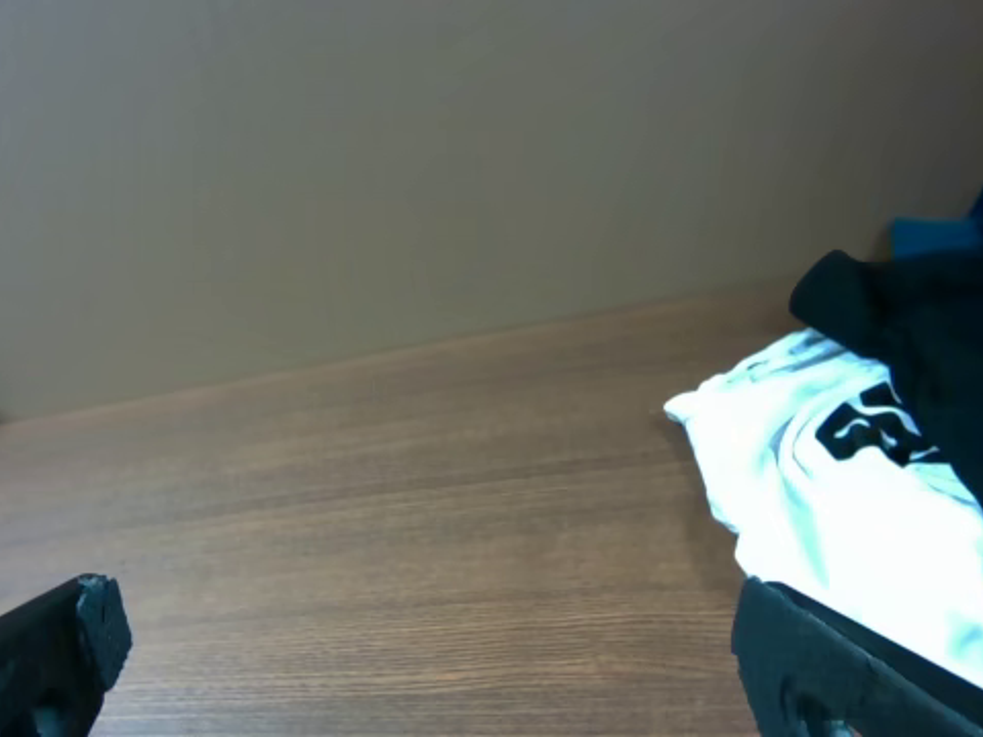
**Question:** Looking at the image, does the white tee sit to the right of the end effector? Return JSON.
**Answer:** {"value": true}

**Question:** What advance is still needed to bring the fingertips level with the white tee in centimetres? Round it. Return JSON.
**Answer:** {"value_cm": 19}

